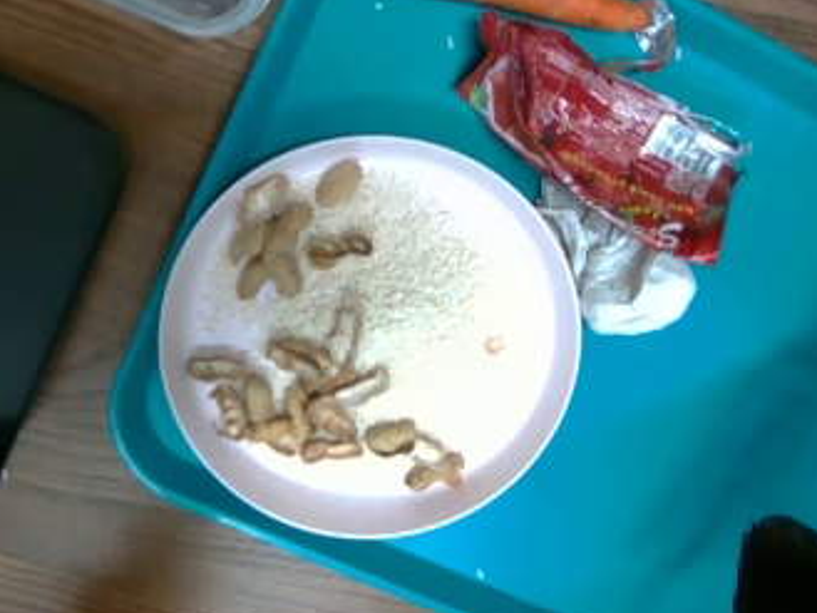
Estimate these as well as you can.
- Suppose a half-photo thumbnail must include the part of the teal tray at pixel <748, 413>. Which half, left or right, should it show?
= right
- If I poke the red wrapper on its left side, will it slide toward the centre of the photo?
= no
